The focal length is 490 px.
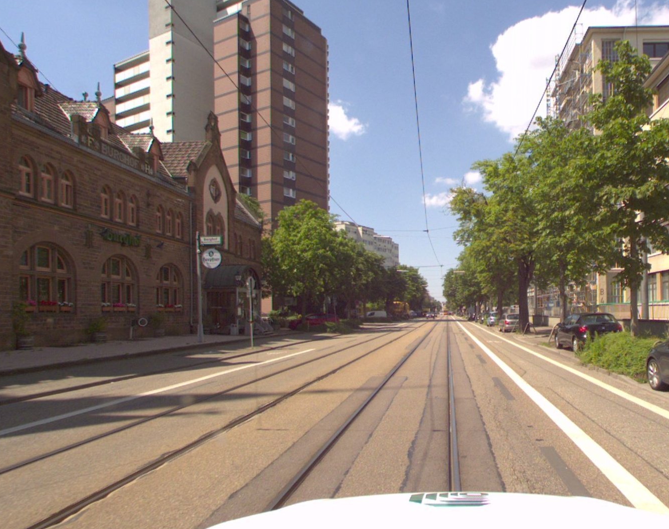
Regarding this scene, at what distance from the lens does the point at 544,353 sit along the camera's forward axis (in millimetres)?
16767

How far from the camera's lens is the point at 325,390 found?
31.4 ft

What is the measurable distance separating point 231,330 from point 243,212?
45.5ft

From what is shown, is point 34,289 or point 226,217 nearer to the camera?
point 34,289

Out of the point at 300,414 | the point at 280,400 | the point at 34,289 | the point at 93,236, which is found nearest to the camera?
the point at 300,414

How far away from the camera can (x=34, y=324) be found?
2040 centimetres

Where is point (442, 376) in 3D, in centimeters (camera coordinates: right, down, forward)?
(256, 258, 1090)

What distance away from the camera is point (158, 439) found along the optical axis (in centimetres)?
638

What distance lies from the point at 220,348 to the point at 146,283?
596cm

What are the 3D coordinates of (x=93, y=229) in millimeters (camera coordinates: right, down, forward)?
(-9792, -1345, 23737)

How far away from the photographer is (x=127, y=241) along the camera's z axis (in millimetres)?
25553

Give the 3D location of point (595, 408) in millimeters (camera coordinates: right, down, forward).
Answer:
(4010, 2175, 6673)

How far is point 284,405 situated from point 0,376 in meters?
9.05

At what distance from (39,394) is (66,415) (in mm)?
3427

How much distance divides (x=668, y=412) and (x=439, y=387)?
4.14 m

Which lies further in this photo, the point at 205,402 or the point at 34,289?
the point at 34,289

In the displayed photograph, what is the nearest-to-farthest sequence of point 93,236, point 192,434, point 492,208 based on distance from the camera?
point 192,434, point 93,236, point 492,208

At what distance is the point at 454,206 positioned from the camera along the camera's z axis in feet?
95.1

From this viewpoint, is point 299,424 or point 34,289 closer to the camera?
point 299,424

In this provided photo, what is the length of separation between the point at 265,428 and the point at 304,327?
36.4 metres

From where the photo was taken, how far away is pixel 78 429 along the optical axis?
7330 mm

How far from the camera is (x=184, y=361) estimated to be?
58.9 ft

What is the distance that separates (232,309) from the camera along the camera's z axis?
3496cm
